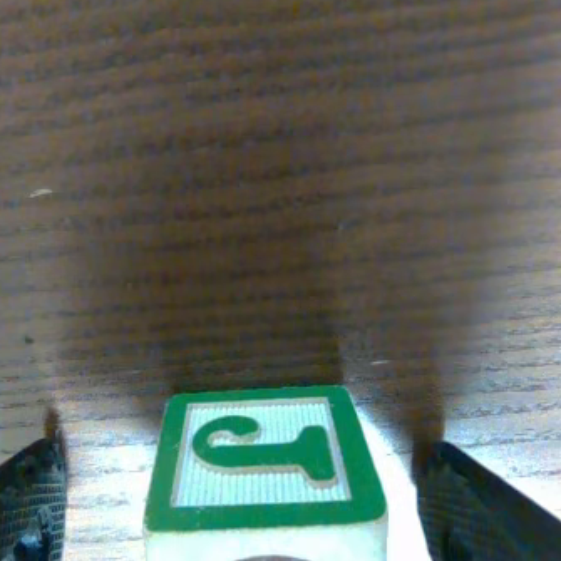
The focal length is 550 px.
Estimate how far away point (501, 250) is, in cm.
8.2
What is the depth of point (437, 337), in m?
0.088
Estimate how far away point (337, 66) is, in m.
0.073
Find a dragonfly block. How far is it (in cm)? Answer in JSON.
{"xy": [267, 508], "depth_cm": 6.5}
